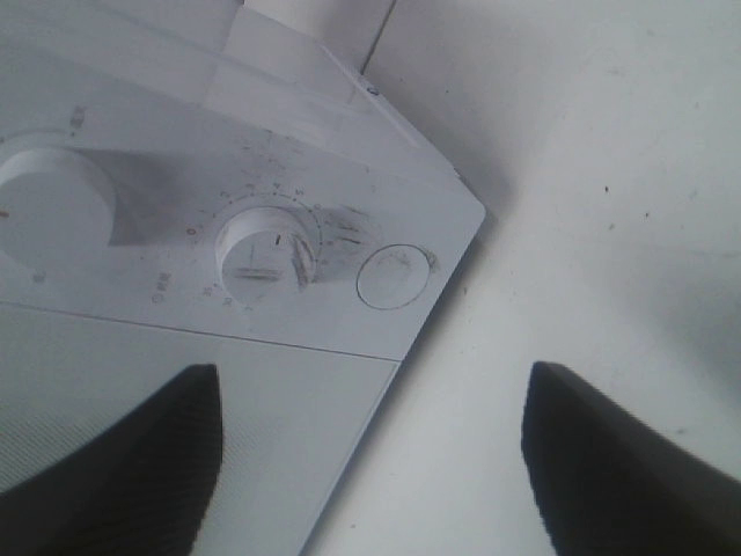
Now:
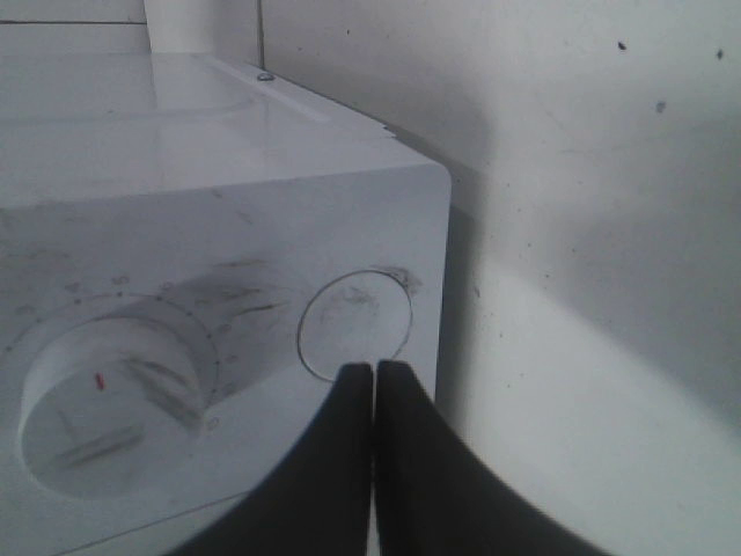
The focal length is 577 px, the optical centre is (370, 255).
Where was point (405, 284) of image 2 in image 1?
[431, 265]
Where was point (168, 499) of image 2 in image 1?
[248, 327]
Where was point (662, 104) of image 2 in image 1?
[613, 226]
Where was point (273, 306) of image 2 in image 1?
[360, 243]
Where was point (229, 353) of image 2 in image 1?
[325, 258]
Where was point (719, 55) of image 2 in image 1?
[646, 214]
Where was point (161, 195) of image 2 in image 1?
[342, 158]
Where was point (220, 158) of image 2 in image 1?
[366, 148]
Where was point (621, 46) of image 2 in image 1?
[606, 189]
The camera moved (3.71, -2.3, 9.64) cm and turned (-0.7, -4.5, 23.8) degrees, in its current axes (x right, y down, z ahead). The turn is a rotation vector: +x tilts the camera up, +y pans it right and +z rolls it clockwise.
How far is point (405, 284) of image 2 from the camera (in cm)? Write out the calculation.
Match in image 1: (431, 265)
Lens distortion: small
With the camera's turn undone = (431, 265) rotated by (0.7, 4.5, -23.8) degrees = (473, 223)
Parallax in x = 473 − 405 = 68 px
Pixels from centre = 473 − 370 = 103 px
Depth = (focal length × move right − pixels from centre × move ahead) ÷ parallax = (577 × 3.71 − 103 × 9.64) ÷ 68 = (2140.67 − 992.92) ÷ 68 = 1147.75 ÷ 68 = 16.9 cm
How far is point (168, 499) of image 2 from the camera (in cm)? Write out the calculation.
Match in image 1: (248, 327)
Lens distortion: small
With the camera's turn undone = (248, 327) rotated by (0.7, 4.5, -23.8) degrees = (331, 353)
Parallax in x = 331 − 168 = 163 px
Pixels from centre = 331 − 370 = -39 px
Depth = (focal length × move right − pixels from centre × move ahead) ÷ parallax = (577 × 3.71 − (-39) × 9.64) ÷ 163 = (2140.67 − (-375.96)) ÷ 163 = 2516.63 ÷ 163 = 15.4 cm
